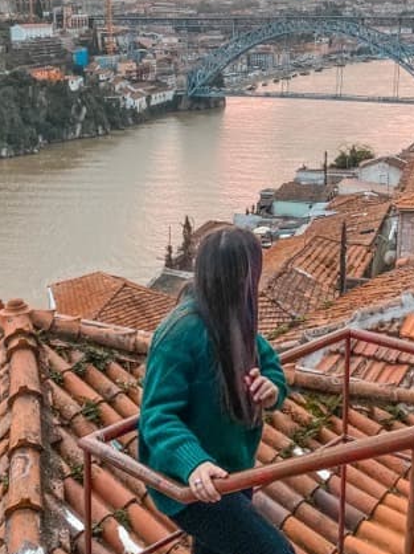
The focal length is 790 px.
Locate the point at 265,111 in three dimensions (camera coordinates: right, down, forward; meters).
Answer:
(5.54, -15.69, 74.34)

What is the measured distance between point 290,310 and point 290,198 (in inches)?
650

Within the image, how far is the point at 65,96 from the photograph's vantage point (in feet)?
218

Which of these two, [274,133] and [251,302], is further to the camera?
[274,133]

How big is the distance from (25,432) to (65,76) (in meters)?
72.4

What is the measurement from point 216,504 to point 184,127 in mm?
65338

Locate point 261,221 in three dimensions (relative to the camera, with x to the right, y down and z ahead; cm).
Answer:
(192, -196, 2794)

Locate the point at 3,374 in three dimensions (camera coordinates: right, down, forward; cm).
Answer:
(-102, 48, 402)

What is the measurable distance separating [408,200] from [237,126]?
51320 millimetres

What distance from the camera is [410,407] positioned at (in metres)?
4.49

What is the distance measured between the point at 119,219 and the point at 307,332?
3003cm

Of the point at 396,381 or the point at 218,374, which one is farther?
the point at 396,381

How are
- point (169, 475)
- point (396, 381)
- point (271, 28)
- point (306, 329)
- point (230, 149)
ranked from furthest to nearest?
point (271, 28) > point (230, 149) > point (306, 329) > point (396, 381) > point (169, 475)

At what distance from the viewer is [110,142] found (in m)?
61.8

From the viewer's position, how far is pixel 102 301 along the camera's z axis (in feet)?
53.0

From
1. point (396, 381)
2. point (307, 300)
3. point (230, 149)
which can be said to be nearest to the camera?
point (396, 381)

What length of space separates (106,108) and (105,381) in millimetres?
66584

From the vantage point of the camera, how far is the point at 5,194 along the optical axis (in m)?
44.3

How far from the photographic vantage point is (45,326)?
4297mm

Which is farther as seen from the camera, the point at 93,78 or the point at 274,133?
the point at 93,78

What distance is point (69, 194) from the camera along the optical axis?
42.8m

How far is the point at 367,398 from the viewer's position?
4.50 metres

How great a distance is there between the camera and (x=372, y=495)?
365 centimetres
